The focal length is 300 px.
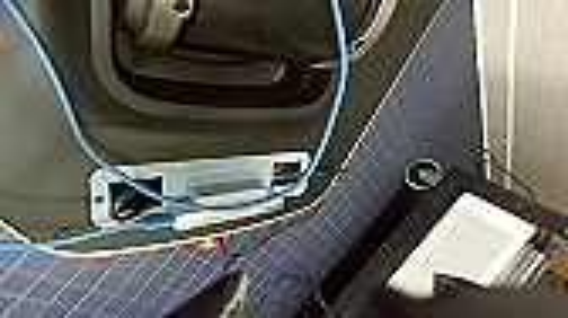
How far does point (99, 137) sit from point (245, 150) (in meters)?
0.124

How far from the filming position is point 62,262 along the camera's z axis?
1.850ft

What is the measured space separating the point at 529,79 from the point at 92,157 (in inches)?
55.11

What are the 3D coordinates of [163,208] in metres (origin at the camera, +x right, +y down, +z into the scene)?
(-0.099, 0.035, 0.257)

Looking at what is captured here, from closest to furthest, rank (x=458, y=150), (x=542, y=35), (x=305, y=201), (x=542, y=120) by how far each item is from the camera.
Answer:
1. (x=305, y=201)
2. (x=542, y=35)
3. (x=542, y=120)
4. (x=458, y=150)

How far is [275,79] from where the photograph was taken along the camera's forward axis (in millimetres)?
334

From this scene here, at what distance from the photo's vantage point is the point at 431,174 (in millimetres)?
1134

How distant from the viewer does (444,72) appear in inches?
42.55

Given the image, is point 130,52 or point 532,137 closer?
point 130,52

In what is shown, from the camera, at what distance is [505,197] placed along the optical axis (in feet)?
3.075

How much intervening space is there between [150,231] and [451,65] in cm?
117.6

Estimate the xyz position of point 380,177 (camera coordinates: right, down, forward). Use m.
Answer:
(0.368, 0.037, 1.112)

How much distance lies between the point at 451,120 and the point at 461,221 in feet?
1.592

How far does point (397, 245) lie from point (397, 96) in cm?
48.8

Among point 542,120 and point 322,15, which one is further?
point 542,120

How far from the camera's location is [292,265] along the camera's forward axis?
1010mm

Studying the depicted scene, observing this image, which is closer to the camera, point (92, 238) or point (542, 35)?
point (92, 238)

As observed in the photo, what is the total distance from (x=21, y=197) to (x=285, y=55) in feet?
0.687

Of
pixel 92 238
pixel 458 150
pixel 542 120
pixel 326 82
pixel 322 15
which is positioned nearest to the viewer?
pixel 322 15

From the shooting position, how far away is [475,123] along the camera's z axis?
4.600 ft

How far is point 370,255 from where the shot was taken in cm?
131.5

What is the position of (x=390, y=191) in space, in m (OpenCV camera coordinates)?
(0.437, 0.094, 1.198)

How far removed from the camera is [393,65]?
38.6 cm
